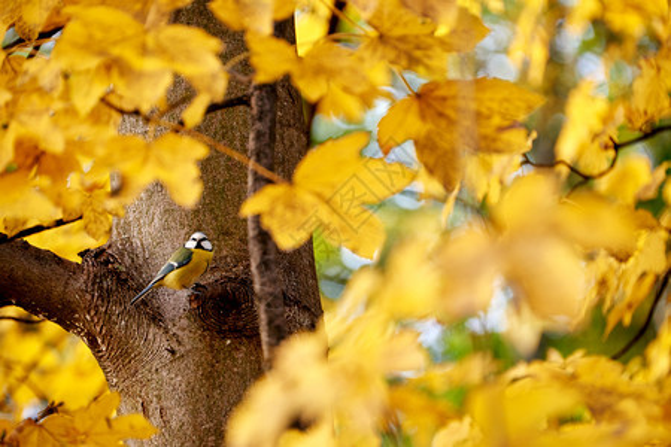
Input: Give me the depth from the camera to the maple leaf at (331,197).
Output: 82.0 centimetres
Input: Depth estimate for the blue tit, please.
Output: 102.9 centimetres
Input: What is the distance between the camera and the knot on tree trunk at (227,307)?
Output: 100.4 centimetres
